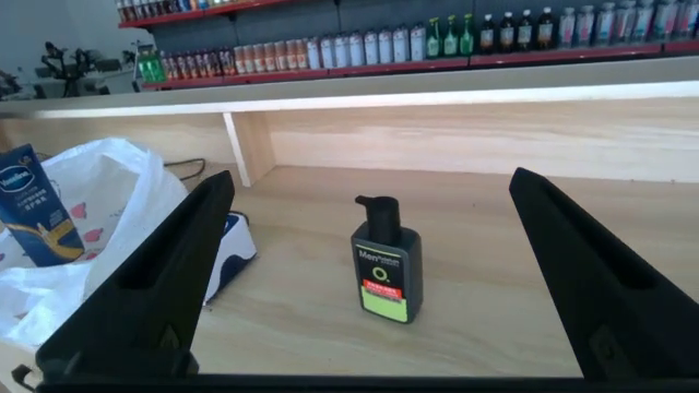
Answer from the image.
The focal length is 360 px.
If a photographer sorted just the bottle at <387, 245> and the blue pack into near and far layers, would the bottle at <387, 245> go in the foreground or the background?
the foreground
If the arms must not cross, with one working from the image's left and the other from its right, which object goes to the left arm, the bottle at <387, 245> or the blue pack?
the blue pack
Would lifting the blue pack straight up in the picture leave it on the left side of the image?
yes
If the camera fired its flash, would the bottle at <387, 245> catch more of that light than the blue pack?
yes
